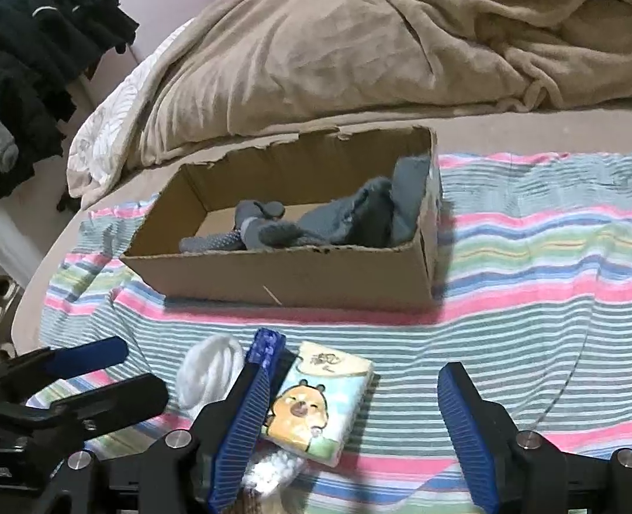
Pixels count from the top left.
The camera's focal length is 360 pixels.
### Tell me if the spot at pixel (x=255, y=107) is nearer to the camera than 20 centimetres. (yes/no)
no

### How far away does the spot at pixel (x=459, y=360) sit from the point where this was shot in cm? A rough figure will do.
about 19 centimetres

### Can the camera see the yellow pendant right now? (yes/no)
no

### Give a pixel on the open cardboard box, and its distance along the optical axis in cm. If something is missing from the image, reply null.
(x=299, y=277), 23 centimetres

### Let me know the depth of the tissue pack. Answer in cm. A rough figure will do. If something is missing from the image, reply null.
about 18 centimetres

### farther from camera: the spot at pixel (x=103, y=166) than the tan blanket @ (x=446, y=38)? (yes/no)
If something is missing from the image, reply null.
yes

